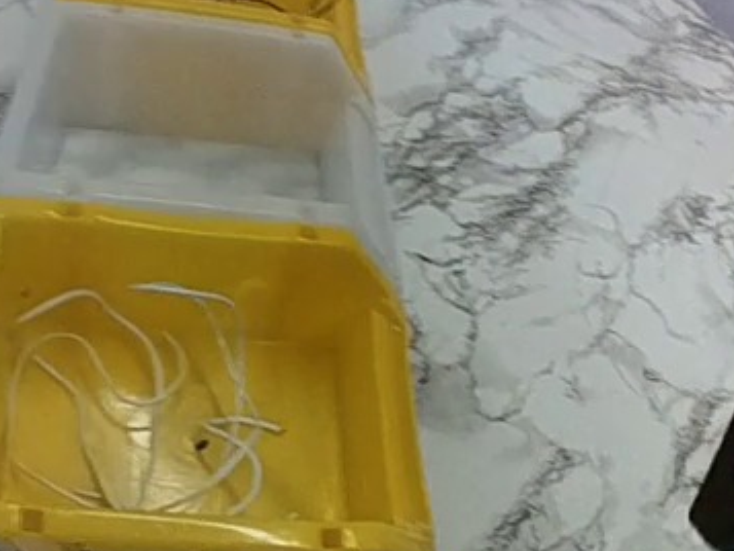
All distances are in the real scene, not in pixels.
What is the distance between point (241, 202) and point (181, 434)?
100 millimetres

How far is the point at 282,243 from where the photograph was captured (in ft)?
0.837

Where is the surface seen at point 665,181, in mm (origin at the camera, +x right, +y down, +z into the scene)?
(228, -70, 494)

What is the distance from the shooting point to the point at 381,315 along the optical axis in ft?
0.964

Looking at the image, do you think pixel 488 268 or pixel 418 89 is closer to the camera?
pixel 488 268

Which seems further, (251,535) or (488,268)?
(488,268)

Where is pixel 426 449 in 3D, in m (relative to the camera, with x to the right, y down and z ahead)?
(0.028, 0.080, 0.314)

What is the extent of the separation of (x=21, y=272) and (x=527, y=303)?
26.2 centimetres

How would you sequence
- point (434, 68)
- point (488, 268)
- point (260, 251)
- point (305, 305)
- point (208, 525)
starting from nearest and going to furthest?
point (208, 525) → point (260, 251) → point (305, 305) → point (488, 268) → point (434, 68)

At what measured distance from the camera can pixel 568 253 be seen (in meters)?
0.414

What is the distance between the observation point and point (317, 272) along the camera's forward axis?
0.894ft

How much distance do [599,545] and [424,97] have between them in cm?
29.8

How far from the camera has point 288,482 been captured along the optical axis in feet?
0.921

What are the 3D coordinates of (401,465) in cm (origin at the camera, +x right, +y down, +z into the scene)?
(1.4, 7.3, 26.1)

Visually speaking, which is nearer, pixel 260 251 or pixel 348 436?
pixel 260 251

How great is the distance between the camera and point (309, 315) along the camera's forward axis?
0.299 m

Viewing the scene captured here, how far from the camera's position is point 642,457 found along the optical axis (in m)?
0.349

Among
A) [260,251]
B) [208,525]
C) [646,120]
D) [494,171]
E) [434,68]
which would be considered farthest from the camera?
[646,120]

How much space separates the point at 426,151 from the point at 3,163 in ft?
0.856

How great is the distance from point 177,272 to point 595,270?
0.866ft

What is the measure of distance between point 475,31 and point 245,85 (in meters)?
0.251

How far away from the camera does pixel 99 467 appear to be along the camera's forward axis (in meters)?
0.258

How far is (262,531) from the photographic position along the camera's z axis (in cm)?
19.3
